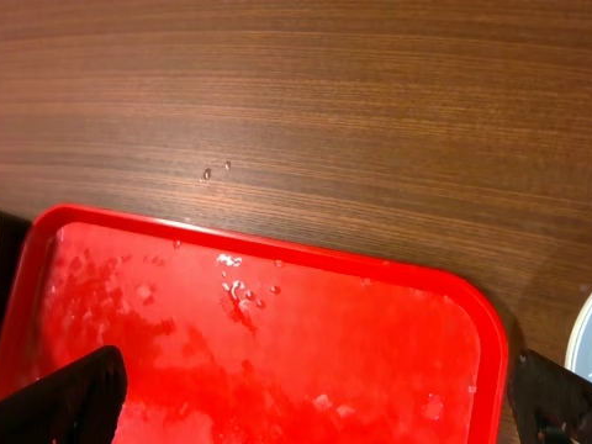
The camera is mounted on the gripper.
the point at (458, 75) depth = 28.0 centimeters
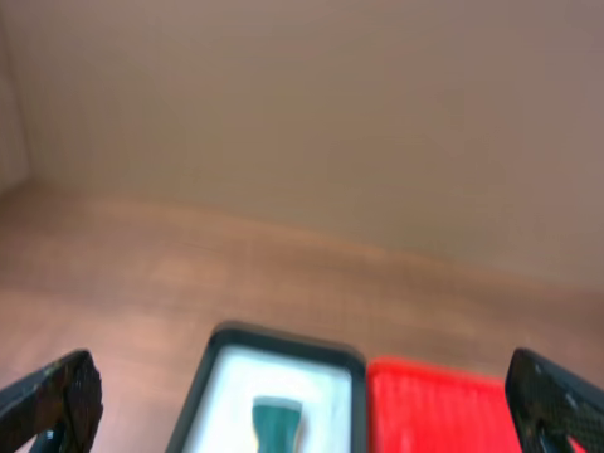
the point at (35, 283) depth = 57.3 centimeters
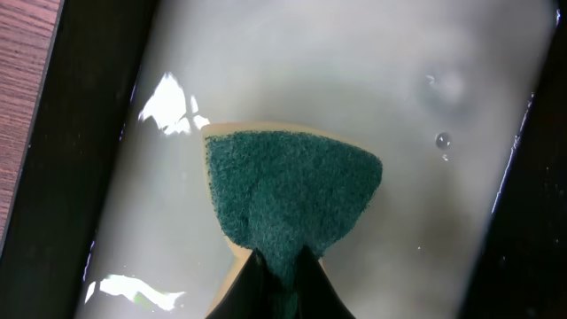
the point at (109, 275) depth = 12.7 centimeters
